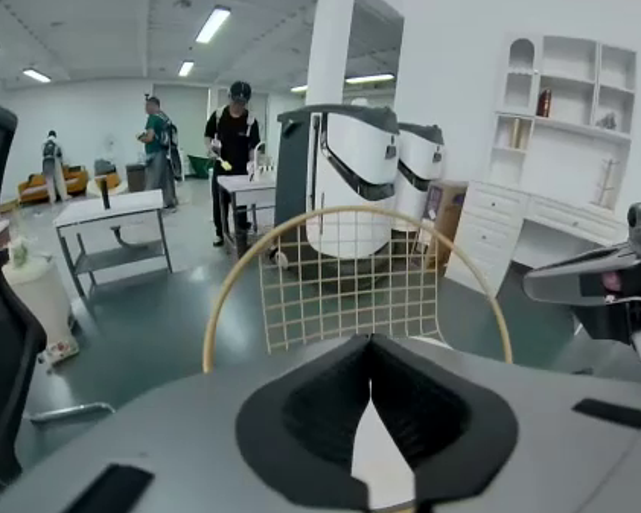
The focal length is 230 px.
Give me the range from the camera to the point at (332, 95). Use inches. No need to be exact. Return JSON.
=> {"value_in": 62}
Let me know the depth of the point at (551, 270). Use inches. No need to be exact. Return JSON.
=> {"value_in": 6}
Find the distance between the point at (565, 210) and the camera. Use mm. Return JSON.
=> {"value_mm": 792}
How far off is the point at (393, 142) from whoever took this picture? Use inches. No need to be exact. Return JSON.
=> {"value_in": 45}
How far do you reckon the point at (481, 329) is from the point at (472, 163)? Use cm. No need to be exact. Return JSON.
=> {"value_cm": 134}
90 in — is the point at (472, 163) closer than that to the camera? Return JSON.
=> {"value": true}
